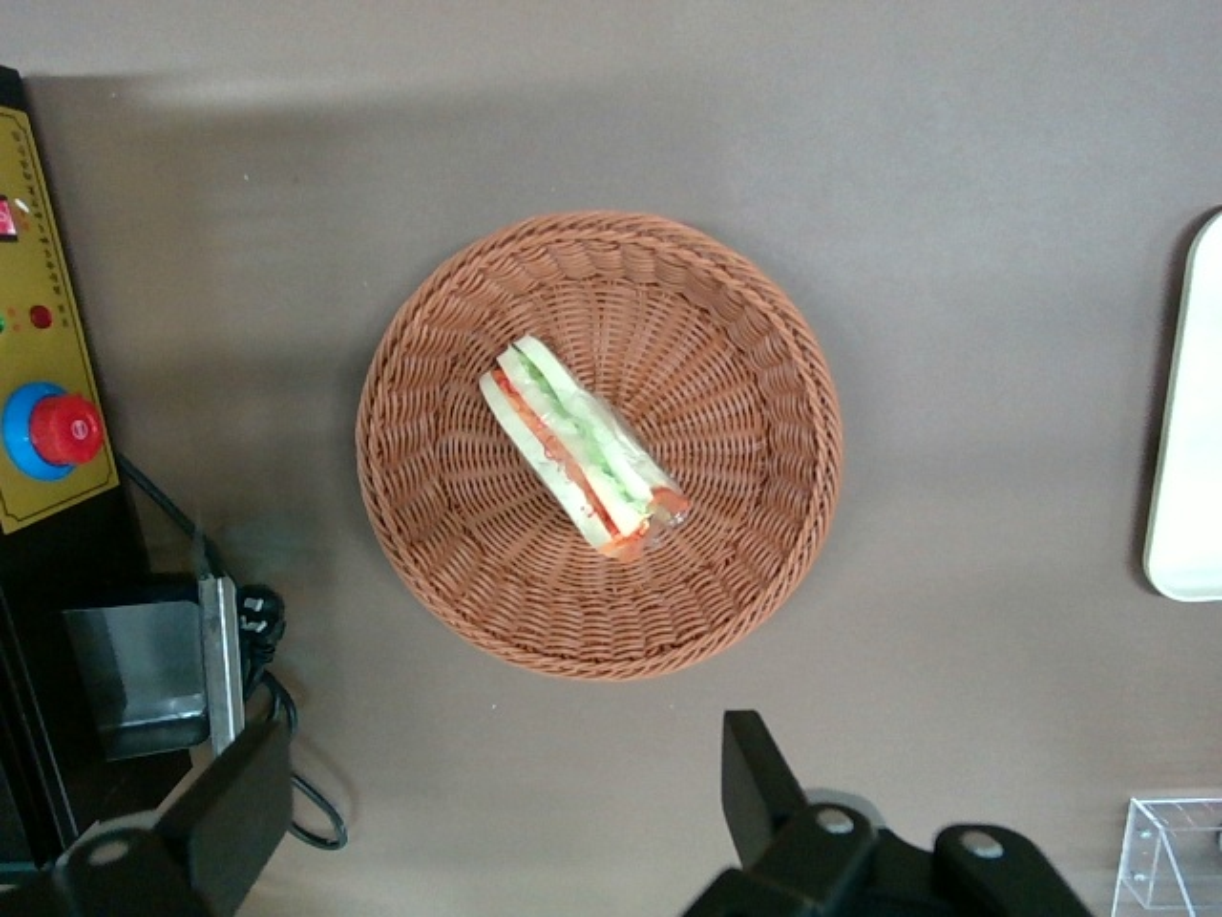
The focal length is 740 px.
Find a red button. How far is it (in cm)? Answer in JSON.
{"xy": [60, 430], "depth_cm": 42.9}
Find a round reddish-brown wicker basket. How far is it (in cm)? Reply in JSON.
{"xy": [743, 574], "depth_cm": 48.2}
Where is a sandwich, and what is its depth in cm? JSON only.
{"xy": [579, 444], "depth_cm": 40.6}
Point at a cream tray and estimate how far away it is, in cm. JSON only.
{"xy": [1188, 459], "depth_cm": 49.1}
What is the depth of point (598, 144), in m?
0.45
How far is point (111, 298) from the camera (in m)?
0.48
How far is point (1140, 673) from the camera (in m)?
0.54
